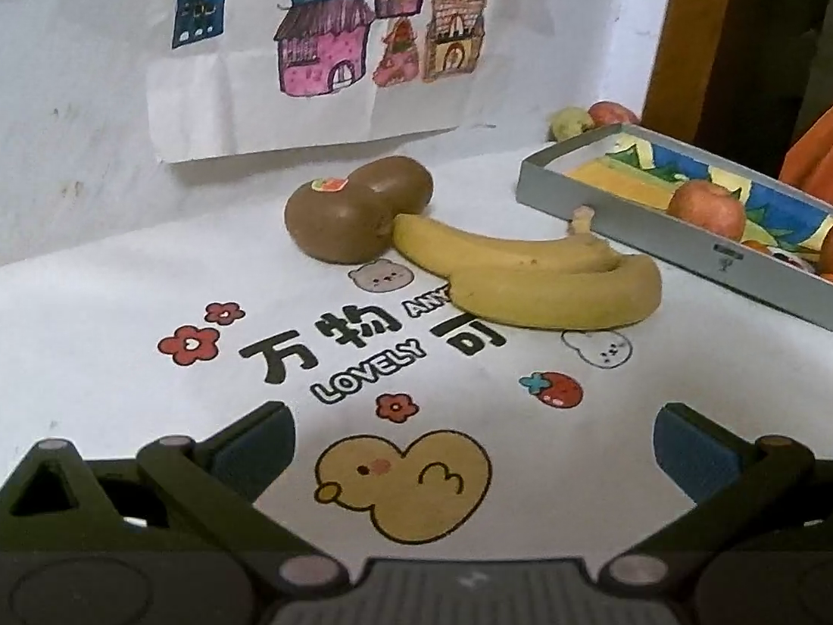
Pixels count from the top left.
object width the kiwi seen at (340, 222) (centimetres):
6.5
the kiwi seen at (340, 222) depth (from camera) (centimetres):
31.5
